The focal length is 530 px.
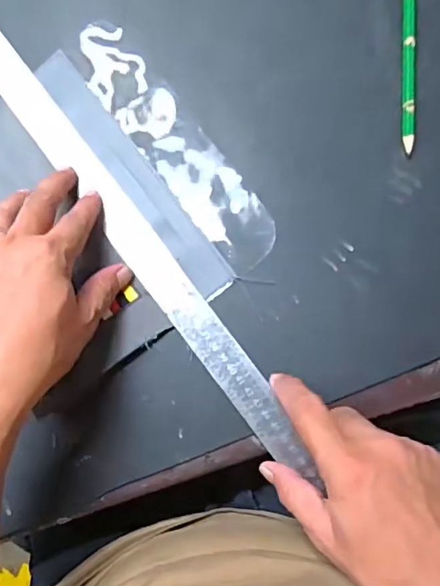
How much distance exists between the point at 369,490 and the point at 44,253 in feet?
0.742

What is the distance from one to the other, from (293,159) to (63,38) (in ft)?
0.639

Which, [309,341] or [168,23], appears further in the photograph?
[168,23]

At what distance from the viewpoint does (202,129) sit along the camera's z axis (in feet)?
1.329

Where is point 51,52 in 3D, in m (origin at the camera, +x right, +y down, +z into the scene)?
(-0.127, -0.177, 0.417)

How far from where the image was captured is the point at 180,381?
0.371 meters

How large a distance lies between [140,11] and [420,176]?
0.235m

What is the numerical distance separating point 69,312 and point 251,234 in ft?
0.472

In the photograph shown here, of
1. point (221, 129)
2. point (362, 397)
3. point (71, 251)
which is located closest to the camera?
point (71, 251)

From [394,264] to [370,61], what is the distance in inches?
5.58

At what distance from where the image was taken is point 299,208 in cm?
39.1

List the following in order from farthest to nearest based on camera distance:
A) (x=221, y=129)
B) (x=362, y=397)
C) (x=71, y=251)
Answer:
(x=221, y=129), (x=362, y=397), (x=71, y=251)

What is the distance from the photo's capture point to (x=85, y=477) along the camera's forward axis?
363mm

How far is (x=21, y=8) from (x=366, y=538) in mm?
441

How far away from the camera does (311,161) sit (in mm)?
396

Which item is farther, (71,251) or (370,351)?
(370,351)

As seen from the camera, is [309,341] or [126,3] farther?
[126,3]

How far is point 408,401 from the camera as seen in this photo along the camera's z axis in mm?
366

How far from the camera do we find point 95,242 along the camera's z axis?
0.391 meters

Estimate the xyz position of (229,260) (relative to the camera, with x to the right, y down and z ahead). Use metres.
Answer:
(0.005, -0.021, 0.385)

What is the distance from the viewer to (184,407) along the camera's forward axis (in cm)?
36.9

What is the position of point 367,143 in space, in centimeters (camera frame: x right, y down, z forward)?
(10.0, -9.9, 39.4)

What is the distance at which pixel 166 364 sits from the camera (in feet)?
1.223
